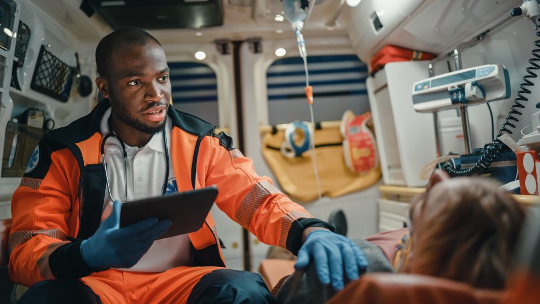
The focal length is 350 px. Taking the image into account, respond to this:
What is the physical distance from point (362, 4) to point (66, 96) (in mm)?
2174

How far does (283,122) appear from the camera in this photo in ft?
10.1

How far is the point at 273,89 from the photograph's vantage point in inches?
122

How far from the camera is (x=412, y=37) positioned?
2.39 meters

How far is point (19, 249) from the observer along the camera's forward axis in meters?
1.21

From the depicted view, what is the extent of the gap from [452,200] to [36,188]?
1403mm

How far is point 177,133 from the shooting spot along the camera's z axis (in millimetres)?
1586

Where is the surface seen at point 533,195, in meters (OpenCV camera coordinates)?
(0.96, 0.16, 1.30)

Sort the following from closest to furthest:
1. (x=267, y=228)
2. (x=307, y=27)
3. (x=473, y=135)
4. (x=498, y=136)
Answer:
(x=267, y=228)
(x=498, y=136)
(x=473, y=135)
(x=307, y=27)

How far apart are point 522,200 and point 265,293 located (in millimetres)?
970

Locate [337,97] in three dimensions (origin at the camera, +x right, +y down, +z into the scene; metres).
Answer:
(0.59, -0.48, 3.13)

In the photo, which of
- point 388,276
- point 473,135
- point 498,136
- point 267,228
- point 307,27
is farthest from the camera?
point 307,27

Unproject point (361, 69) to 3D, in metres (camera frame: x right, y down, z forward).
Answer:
(0.81, -0.73, 3.16)

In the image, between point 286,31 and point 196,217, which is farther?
point 286,31

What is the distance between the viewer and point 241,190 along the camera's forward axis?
4.78 ft

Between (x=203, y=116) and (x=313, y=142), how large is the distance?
3.19ft

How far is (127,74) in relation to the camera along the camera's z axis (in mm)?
1575

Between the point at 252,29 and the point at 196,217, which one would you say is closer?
the point at 196,217

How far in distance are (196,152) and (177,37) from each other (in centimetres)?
174

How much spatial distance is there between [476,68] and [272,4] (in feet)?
4.89

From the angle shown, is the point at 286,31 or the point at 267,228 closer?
the point at 267,228

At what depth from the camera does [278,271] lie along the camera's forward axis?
2286 mm

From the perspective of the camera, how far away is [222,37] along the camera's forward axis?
295cm
